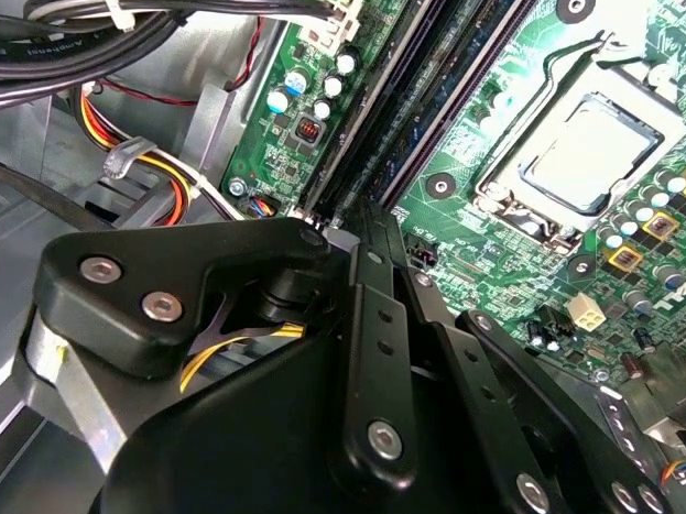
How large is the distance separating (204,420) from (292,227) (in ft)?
0.213

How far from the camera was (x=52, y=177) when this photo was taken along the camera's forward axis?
0.155m

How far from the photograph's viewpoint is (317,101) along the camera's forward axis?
0.154 m

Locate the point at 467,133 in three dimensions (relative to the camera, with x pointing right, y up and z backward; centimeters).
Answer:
(4.7, 4.7, -16.6)

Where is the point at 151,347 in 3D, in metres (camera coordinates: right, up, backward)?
(-0.030, -0.014, -0.068)

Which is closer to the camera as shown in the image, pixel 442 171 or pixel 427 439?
pixel 427 439

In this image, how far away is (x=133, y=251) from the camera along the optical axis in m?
0.082

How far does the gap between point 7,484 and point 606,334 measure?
26.3cm

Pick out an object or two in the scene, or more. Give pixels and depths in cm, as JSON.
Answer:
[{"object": "processor socket", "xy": [583, 148], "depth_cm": 16.0}]

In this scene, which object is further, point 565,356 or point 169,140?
point 565,356

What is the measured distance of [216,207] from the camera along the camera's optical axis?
180 mm

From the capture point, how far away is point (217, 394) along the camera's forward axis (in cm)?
6.7

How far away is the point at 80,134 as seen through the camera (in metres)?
0.162

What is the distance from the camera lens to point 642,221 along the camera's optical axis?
6.87 inches

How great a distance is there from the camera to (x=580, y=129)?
0.515ft

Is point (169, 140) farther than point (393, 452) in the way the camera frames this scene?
Yes

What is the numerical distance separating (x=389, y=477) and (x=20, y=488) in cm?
17.3

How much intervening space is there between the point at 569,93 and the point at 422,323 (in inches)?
4.06
